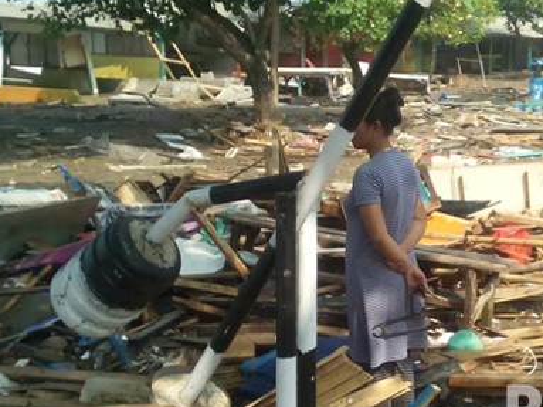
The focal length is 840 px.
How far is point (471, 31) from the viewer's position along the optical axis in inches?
1088

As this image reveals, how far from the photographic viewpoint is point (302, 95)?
3033 cm

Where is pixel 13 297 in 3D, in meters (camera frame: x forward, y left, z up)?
(5.71, 1.63, -0.60)

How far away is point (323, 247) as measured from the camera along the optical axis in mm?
6263

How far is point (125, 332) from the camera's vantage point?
5.56 m

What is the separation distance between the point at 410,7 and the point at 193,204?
3.13ft

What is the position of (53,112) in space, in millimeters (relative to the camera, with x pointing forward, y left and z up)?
(22324, 5416, 2283)

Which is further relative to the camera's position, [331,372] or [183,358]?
[183,358]

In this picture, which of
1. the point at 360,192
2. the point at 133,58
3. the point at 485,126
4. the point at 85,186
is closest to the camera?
the point at 360,192

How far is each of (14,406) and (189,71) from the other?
29140mm

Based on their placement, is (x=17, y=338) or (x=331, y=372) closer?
(x=331, y=372)

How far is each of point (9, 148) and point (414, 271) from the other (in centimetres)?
1324

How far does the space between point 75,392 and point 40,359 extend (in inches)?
37.8

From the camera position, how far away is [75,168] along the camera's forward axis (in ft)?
45.5

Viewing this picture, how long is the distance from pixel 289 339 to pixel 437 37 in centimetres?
2766

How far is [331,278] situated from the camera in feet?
19.8

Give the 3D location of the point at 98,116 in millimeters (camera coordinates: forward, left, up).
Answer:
(20692, 4002, 2032)

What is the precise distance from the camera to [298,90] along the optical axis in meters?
30.7

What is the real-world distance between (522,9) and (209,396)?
121ft

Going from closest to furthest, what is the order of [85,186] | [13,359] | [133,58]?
[13,359]
[85,186]
[133,58]

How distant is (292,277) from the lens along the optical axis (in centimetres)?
269

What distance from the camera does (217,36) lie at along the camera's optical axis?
1662 centimetres
